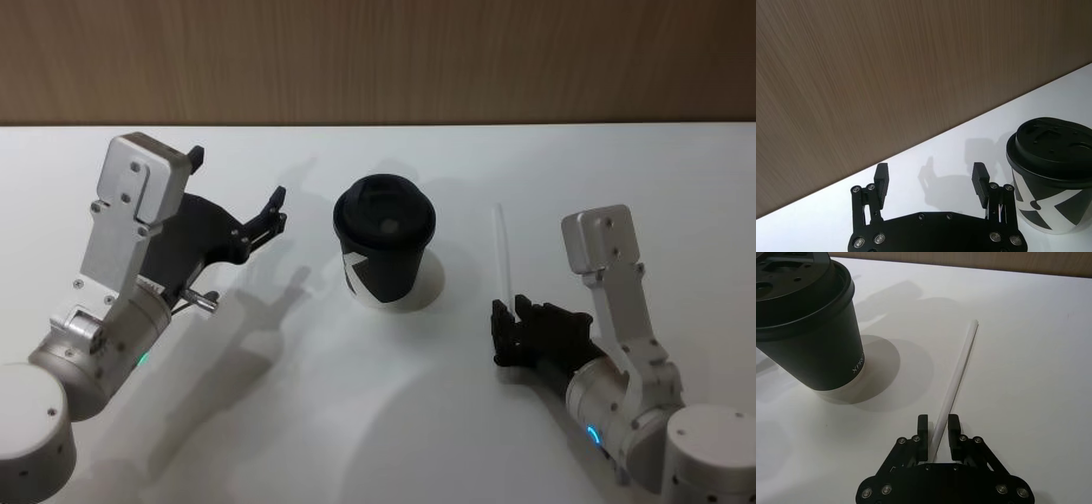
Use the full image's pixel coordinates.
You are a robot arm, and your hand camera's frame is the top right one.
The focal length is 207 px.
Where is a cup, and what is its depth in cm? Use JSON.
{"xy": [1050, 178], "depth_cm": 17.0}
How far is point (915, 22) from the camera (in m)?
0.34
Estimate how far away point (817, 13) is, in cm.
27.5
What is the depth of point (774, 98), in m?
0.29
